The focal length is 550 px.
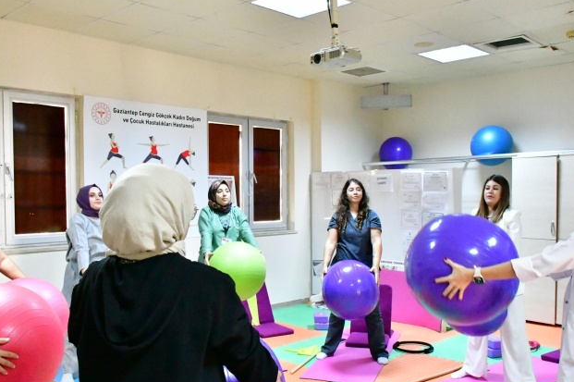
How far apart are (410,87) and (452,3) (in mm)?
3333

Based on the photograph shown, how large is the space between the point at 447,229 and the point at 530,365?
2.14 m

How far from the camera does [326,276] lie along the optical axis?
427 cm

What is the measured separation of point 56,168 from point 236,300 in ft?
14.6

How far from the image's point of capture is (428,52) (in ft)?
20.4

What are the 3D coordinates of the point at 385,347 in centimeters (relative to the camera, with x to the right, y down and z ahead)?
(85, 135, 473)

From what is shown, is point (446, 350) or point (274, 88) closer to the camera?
point (446, 350)

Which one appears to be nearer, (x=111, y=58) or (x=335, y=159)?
(x=111, y=58)

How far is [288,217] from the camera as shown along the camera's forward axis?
7.34 m

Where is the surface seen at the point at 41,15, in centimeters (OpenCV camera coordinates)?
(-210, -150, 476)

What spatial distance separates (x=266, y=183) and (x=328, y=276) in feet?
10.4

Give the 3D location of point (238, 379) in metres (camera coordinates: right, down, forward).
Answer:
(-0.14, 0.55, 1.59)

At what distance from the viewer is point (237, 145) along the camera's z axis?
688 cm

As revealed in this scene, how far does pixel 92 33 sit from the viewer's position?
5315mm

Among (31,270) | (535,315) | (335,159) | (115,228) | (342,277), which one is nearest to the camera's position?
(115,228)

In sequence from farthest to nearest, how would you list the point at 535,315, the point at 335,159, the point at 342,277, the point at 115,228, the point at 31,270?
1. the point at 335,159
2. the point at 535,315
3. the point at 31,270
4. the point at 342,277
5. the point at 115,228

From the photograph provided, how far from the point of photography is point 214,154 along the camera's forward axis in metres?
6.66

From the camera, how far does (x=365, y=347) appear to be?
16.7 feet

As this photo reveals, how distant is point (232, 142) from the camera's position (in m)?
6.85

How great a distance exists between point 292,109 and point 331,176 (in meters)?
1.01

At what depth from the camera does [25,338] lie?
6.50 ft

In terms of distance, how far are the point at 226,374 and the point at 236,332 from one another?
383 mm

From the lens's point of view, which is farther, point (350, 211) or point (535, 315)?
point (535, 315)
